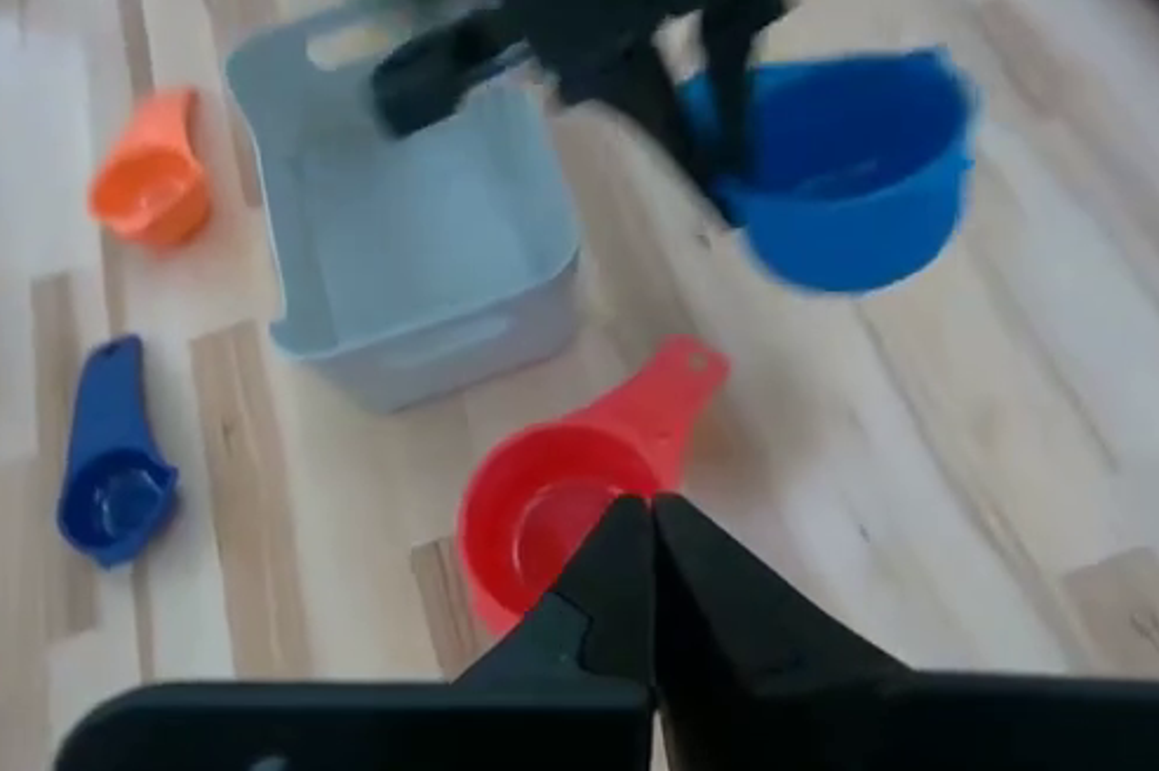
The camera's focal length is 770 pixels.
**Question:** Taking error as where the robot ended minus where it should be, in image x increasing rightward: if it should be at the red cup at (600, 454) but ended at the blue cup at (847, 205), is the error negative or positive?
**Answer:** positive

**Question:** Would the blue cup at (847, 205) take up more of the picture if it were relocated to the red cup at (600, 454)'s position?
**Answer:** no

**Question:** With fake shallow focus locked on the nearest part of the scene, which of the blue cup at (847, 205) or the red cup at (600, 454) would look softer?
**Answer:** the red cup

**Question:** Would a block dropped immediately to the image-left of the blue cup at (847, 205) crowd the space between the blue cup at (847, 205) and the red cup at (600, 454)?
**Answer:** yes

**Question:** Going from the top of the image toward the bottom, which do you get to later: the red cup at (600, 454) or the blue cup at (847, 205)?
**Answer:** the red cup

